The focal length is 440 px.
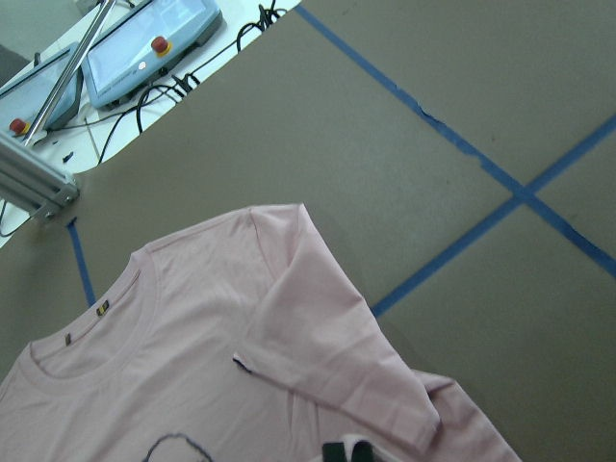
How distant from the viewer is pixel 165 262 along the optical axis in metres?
0.48

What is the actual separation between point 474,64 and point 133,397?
45.6 centimetres

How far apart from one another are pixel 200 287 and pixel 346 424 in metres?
0.20

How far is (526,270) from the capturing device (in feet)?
1.09

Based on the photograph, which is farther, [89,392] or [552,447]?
[89,392]

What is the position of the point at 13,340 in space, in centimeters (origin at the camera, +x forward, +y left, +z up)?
(51.2, 34.1, -12.8)

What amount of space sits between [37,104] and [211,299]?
75.0 centimetres

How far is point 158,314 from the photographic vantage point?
1.473 ft

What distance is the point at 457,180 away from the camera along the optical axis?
388 mm

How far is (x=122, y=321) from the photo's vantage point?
462 mm

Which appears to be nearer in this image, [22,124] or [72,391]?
[72,391]

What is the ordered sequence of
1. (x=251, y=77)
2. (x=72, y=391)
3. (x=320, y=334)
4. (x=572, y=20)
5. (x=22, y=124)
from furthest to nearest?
1. (x=22, y=124)
2. (x=251, y=77)
3. (x=72, y=391)
4. (x=572, y=20)
5. (x=320, y=334)

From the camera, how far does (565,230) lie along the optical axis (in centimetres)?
33.5

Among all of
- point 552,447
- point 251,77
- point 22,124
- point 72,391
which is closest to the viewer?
point 552,447

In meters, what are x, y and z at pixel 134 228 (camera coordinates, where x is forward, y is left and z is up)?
(0.519, 0.204, 0.001)

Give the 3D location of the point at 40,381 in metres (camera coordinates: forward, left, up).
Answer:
(0.467, 0.283, -0.160)

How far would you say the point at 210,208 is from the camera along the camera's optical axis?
0.49 m

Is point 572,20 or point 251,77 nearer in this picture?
point 572,20

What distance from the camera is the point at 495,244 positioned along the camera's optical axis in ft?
1.15

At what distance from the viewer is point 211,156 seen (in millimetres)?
525

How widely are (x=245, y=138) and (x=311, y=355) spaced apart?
0.882 feet

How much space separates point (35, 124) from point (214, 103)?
467 millimetres

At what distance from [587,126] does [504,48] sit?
11.9 cm
